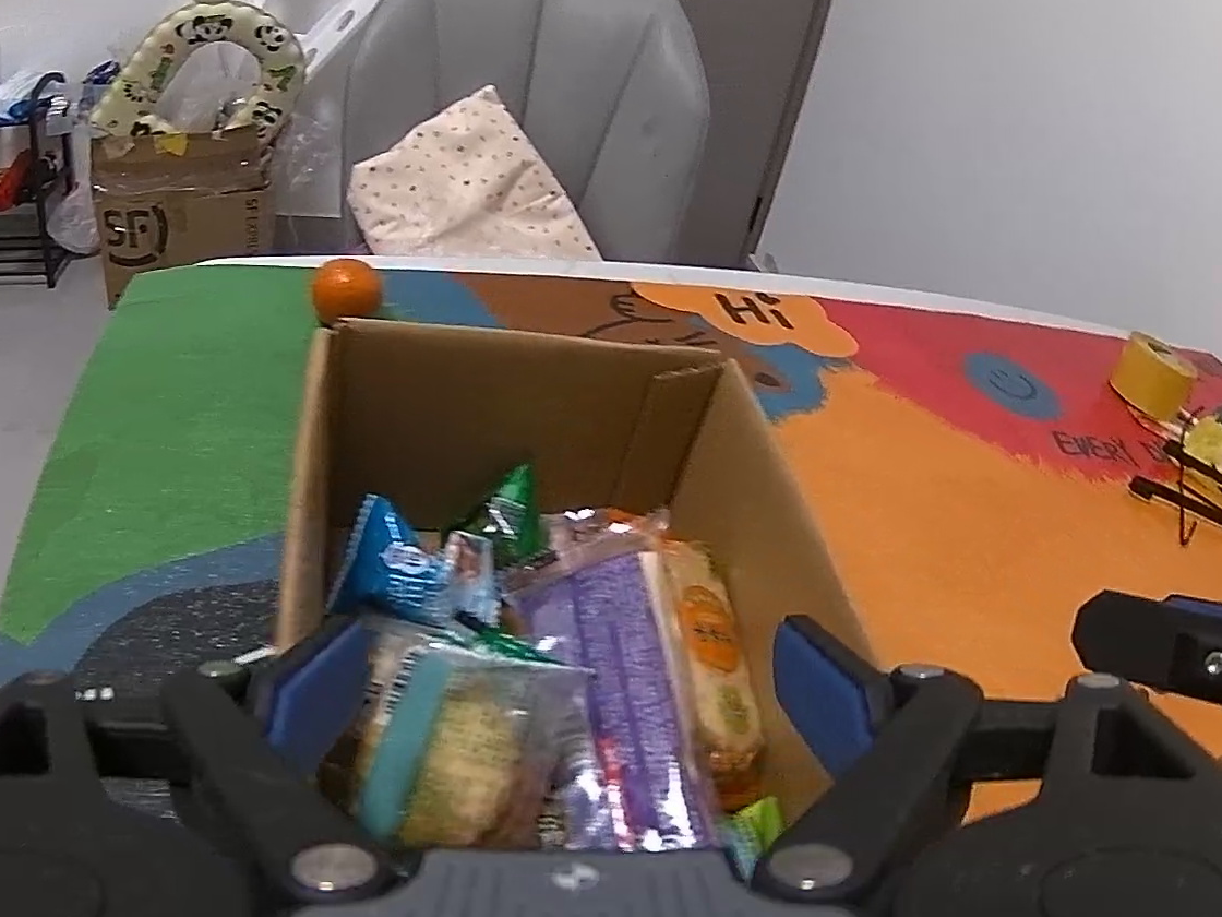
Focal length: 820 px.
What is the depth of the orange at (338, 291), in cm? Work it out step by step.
True size: about 4.3 cm
Opposite edges: (310, 297), (382, 282)
Apparent size = sqrt((382 - 310)^2 + (297 - 282)^2) = 74 px
Depth = focal length * true size / apparent size = 820 * 4.3 / 74 = 47.6 cm
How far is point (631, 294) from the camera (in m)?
0.567
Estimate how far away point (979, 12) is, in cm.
129.8
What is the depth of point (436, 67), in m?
0.976
